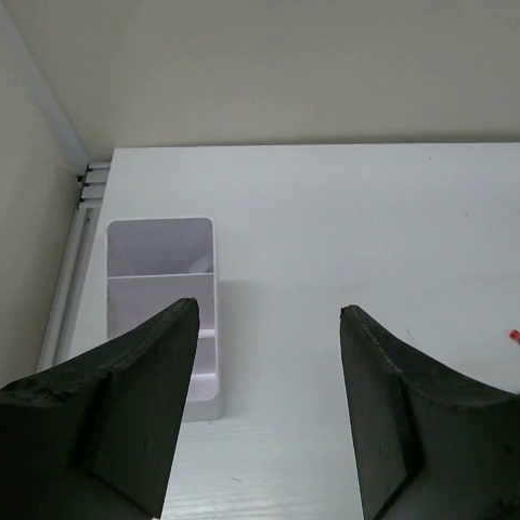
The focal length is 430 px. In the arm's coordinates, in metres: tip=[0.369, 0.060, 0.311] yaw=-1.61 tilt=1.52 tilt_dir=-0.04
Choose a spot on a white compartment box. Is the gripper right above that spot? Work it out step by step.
White compartment box: at (161, 259)
Where the gripper would land: (265, 476)
Gap right in the image: about -0.107 m
Gap up in the image: about 0.176 m
Image right, in the arm's axes = (cos(yaw), sin(yaw)) = (cos(-1.61), sin(-1.61)) = (-0.039, -0.999)
Image up, in the arm's axes = (-sin(yaw), cos(yaw)) = (0.999, -0.039)
Move = gap right * image right + gap up * image up = -0.107 * (-0.039, -0.999) + 0.176 * (0.999, -0.039) = (0.180, 0.100) m
Goal = tip + move = (0.369, 0.060) + (0.180, 0.100) = (0.549, 0.160) m
Distance to move = sqrt(0.180^2 + 0.100^2) = 0.206 m
Lined up (within 0.02 m)? 0.206 >= 0.02, so no
